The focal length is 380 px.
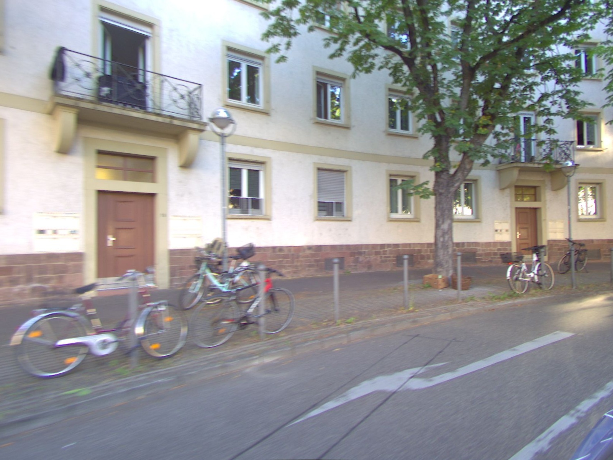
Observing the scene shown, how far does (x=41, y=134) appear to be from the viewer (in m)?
7.93

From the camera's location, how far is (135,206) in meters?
9.34

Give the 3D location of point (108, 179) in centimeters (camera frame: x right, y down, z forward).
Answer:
(-451, -112, 874)

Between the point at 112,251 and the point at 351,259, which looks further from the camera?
the point at 351,259

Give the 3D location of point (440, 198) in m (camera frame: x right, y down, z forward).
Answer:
(3.60, -0.81, 10.17)

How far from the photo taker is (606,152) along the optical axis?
16449 mm

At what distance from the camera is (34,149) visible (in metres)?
7.84

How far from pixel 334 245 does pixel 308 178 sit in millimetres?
2241

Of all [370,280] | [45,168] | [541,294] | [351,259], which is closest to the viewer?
[45,168]

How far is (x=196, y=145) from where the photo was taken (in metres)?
9.32

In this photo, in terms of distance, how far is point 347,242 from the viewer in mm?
12714

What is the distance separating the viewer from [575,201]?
16.2 metres

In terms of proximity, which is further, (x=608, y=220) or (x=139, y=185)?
(x=608, y=220)

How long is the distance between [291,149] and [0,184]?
279 inches

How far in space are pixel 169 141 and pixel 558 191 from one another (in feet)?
51.0

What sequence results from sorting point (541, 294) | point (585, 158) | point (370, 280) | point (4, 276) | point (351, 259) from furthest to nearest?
point (585, 158) > point (351, 259) > point (370, 280) > point (541, 294) > point (4, 276)

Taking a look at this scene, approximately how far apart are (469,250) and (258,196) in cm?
875

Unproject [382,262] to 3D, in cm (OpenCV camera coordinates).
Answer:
(265, 107, 1324)

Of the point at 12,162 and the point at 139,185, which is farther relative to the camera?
the point at 139,185

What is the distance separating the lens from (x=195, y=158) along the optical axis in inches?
396

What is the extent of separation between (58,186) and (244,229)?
177 inches

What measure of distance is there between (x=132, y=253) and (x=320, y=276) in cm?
521

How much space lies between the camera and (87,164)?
8473 millimetres
